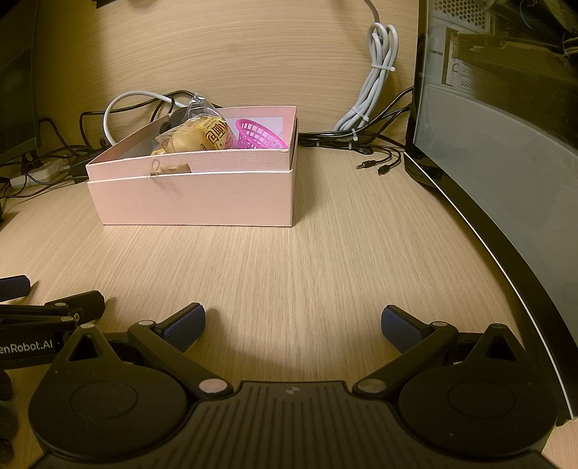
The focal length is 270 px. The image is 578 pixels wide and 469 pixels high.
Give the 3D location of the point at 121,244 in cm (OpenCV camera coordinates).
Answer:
(-15.5, -0.2, 20.5)

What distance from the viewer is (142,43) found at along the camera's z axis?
0.916 ft

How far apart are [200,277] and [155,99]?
33.6 centimetres

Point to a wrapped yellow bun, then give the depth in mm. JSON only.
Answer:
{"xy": [197, 137], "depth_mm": 206}

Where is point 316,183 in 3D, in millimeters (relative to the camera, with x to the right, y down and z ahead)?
(24, -68, 287)

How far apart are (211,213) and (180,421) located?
0.620 ft

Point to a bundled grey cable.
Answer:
(376, 83)

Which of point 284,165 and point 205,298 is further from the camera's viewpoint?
point 284,165

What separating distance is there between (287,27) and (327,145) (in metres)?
0.19

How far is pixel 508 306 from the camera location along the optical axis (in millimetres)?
151

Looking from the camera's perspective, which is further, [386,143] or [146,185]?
[386,143]

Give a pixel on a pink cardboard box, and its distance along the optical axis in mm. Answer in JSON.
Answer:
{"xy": [195, 198], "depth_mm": 207}

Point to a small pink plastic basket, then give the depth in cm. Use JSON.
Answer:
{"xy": [258, 135], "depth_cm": 30.7}

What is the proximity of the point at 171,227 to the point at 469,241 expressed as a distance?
0.897 feet

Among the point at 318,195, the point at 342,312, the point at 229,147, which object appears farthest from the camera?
the point at 318,195

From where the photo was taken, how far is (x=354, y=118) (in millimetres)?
345

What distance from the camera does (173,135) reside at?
21.1 cm

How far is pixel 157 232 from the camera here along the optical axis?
21.7cm

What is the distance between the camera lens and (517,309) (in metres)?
0.15

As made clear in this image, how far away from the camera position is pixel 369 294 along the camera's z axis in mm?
167

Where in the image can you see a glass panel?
[506,144]

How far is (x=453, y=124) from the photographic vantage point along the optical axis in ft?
0.71
